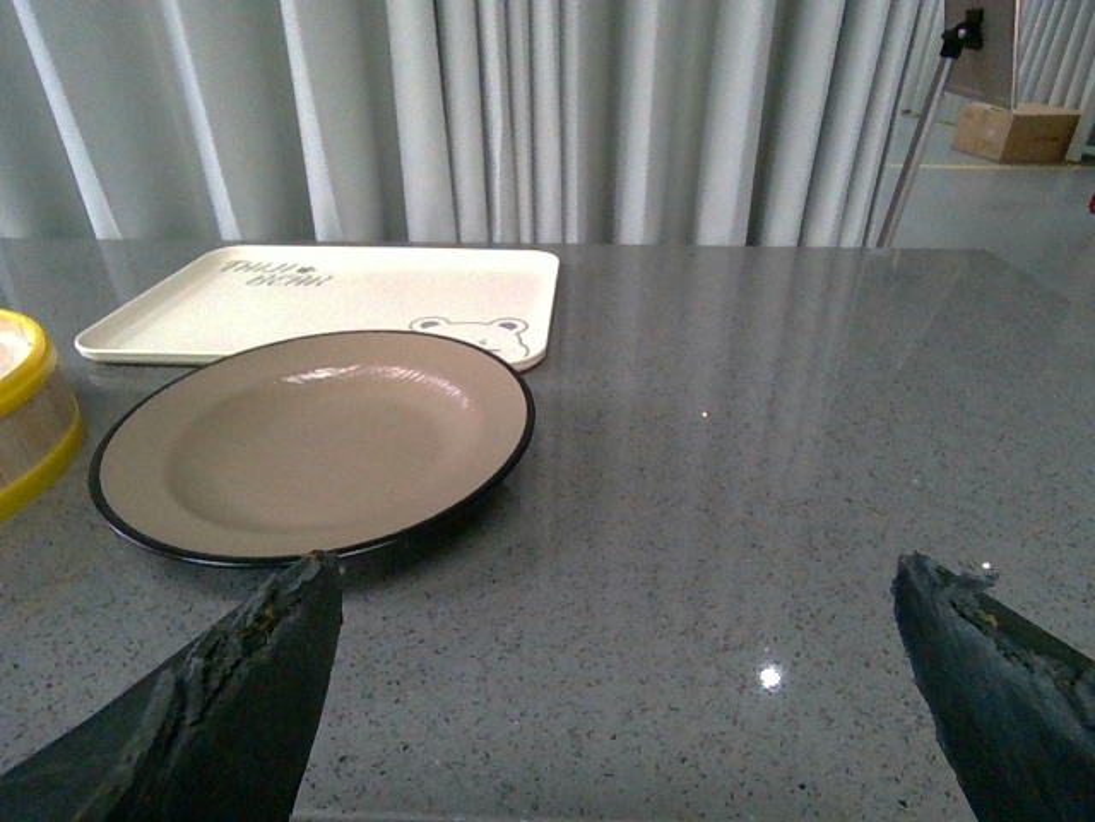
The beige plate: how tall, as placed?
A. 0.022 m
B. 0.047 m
B
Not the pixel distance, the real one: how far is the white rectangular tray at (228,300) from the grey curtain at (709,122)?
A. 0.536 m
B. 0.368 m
A
